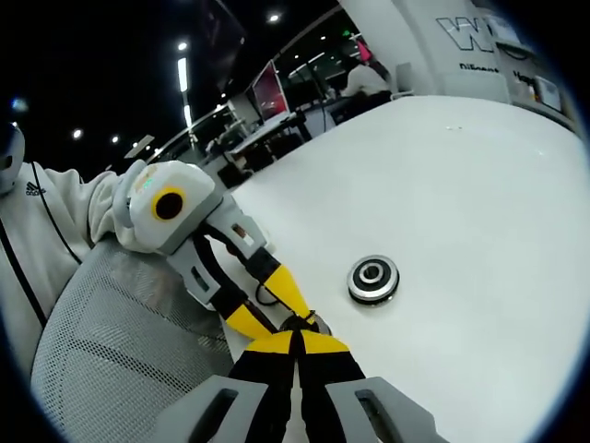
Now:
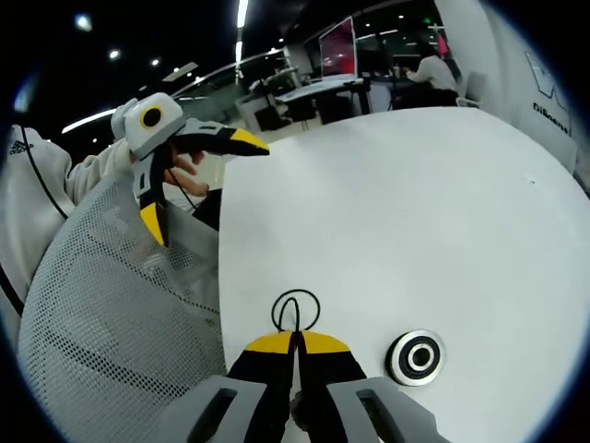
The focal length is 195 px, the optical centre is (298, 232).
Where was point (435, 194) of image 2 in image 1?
[365, 176]
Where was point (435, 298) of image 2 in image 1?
[378, 239]
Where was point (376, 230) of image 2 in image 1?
[322, 216]
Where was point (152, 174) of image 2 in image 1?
moved
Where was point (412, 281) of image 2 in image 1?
[356, 236]
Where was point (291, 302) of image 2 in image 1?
hidden
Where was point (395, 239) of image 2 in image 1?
[337, 216]
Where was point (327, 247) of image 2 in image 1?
[288, 240]
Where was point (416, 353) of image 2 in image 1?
[366, 270]
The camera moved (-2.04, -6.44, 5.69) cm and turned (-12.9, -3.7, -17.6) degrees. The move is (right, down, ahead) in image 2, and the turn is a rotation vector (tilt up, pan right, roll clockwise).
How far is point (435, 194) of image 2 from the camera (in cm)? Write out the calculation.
Match in image 1: (365, 176)
Lens distortion: too large to triangulate
Depth: about 20.9 cm
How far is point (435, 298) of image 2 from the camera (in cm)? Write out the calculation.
Match in image 1: (378, 239)
Lens distortion: too large to triangulate
Depth: about 13.0 cm
